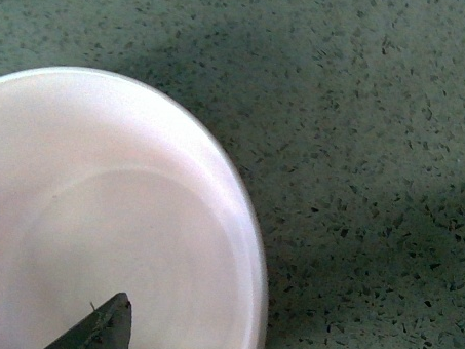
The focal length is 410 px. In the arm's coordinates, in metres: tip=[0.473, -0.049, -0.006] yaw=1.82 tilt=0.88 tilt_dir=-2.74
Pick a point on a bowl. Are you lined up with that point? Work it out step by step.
Bowl: at (86, 190)
Spot straight below the gripper: (307, 315)
Gap right in the image ≈ -0.076 m
Gap up in the image ≈ 0.042 m
Image right, in the arm's axes = (cos(yaw), sin(yaw)) = (cos(1.82), sin(1.82)) = (-0.247, 0.969)
Image up, in the arm's axes = (-sin(yaw), cos(yaw)) = (-0.969, -0.247)
Move = gap right × image right + gap up × image up = -0.076 × (-0.247, 0.969) + 0.042 × (-0.969, -0.247) = (-0.022, -0.084) m
New position = tip + move = (0.473, -0.049) + (-0.022, -0.084) = (0.451, -0.133) m
Length of the move = √((-0.022)² + (-0.084)²) = 0.087 m
Lined up (within 0.02 m)? 0.087 ≥ 0.02, so no
